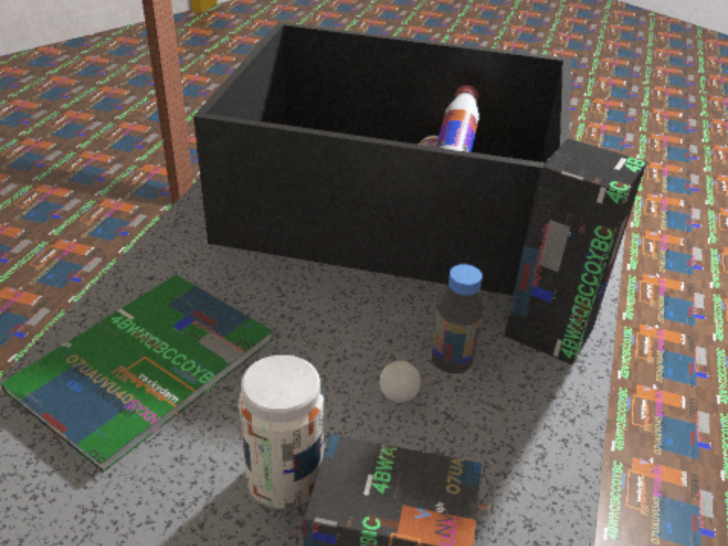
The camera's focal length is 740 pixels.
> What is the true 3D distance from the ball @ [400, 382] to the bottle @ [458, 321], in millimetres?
81 millimeters.
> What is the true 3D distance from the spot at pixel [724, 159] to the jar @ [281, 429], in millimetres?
2568 millimeters.
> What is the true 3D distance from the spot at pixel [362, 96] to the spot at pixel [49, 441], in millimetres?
631 millimeters.
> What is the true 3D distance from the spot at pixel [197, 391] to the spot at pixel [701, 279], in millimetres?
1789 millimeters.
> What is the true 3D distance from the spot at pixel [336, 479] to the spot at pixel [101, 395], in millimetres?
261 millimeters.
